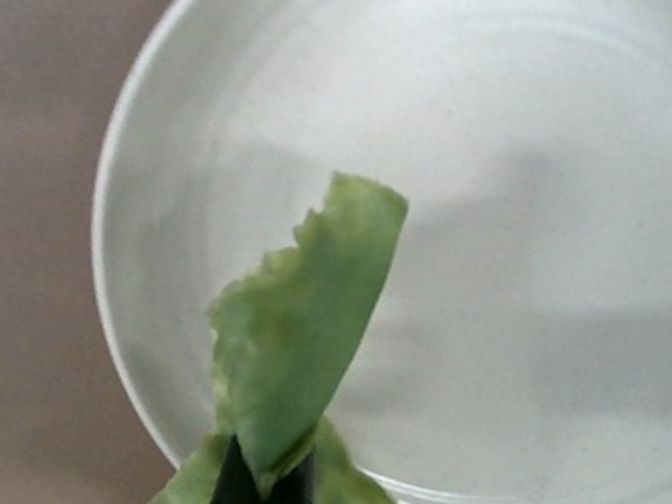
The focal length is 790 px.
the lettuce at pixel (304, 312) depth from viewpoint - 147 mm
